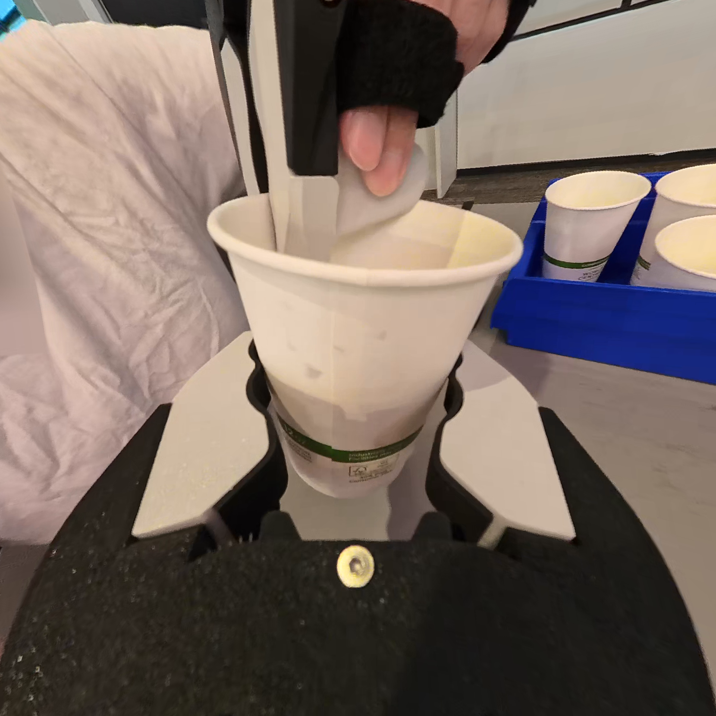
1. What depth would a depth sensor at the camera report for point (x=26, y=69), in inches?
9.1 in
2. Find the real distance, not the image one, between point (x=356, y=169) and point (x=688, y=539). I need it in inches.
12.2 in
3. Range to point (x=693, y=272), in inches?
8.5 in
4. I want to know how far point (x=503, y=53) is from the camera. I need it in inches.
75.8 in
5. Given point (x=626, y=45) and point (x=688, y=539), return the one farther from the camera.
point (x=626, y=45)
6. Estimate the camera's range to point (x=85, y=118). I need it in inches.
9.8 in
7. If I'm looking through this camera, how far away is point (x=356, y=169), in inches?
4.1 in
